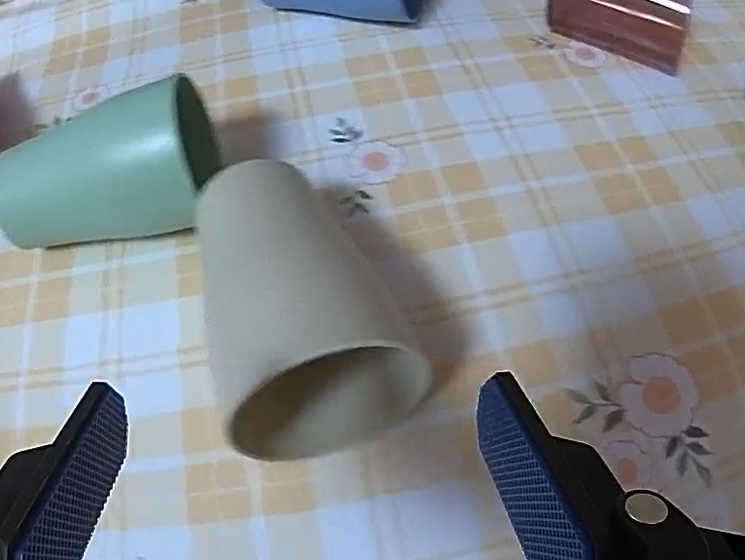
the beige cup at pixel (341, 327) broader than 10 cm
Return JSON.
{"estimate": false}
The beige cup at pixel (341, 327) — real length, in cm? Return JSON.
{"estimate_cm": 11.9}
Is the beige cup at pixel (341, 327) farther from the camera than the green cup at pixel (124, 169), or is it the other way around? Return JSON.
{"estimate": "green cup"}
